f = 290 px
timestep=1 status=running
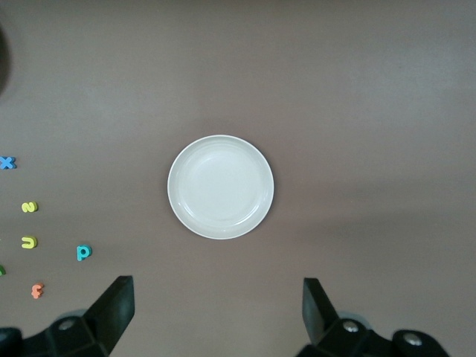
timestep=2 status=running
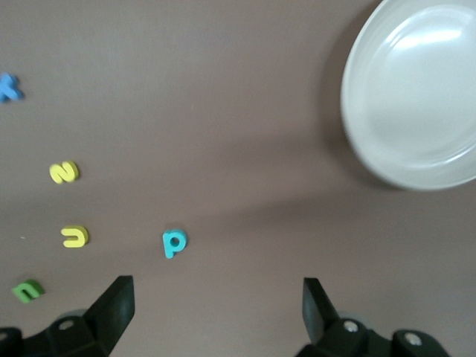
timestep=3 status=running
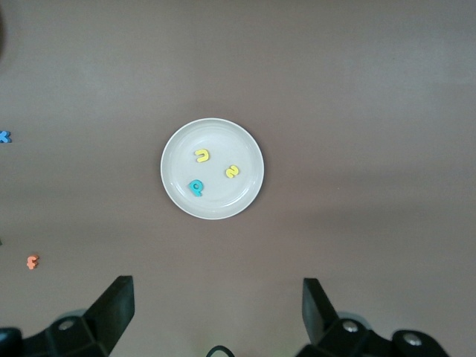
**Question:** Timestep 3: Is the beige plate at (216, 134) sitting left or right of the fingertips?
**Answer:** left

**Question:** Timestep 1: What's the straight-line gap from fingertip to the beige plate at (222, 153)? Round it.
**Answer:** approx. 40 cm

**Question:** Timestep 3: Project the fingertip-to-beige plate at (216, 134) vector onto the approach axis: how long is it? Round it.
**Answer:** approx. 41 cm

